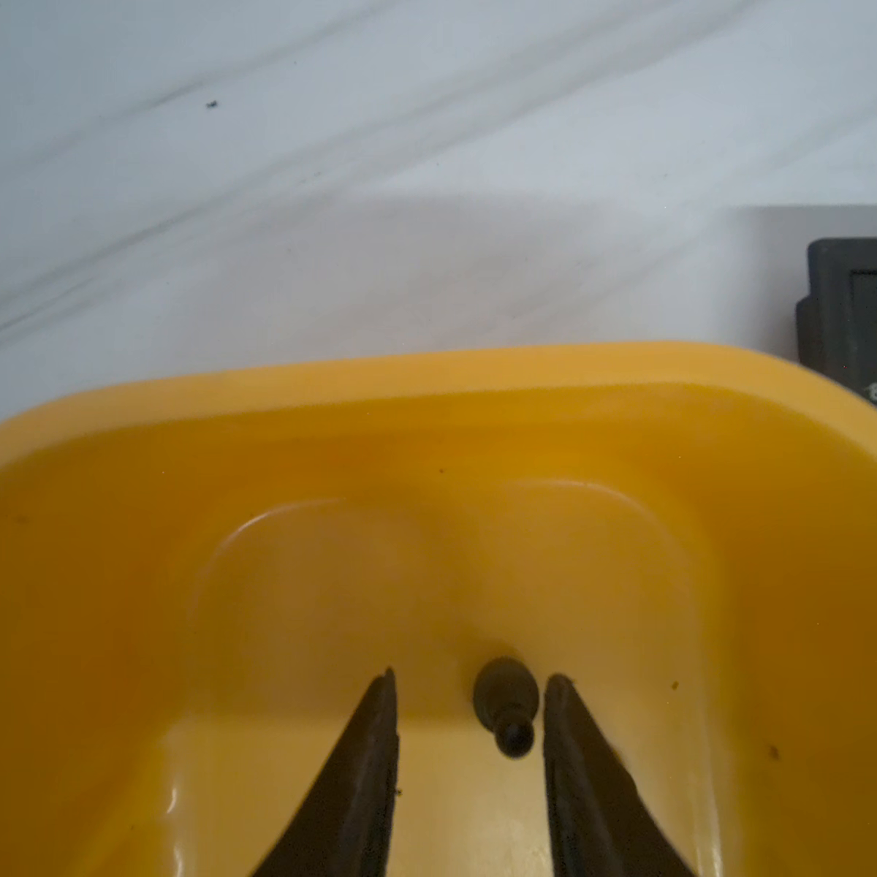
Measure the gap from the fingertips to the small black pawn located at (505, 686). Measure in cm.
2.3 cm.
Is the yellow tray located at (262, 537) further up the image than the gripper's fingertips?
Yes.
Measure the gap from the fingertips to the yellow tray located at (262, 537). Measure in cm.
6.4 cm.
